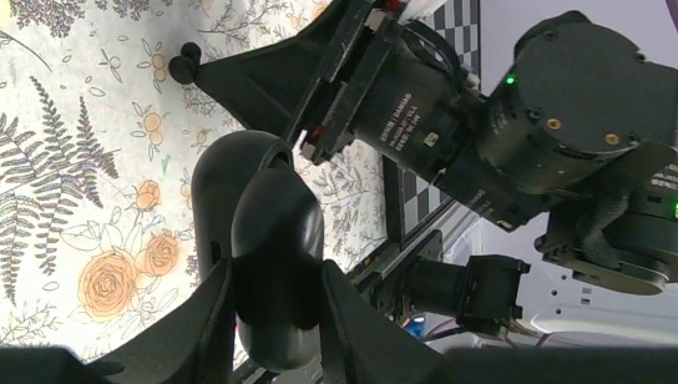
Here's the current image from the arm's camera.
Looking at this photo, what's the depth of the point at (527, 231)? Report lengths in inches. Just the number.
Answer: 35.5
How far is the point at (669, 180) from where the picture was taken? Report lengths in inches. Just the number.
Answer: 11.0
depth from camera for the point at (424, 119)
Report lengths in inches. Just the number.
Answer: 11.2
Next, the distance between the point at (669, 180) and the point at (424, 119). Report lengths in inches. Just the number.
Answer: 4.9
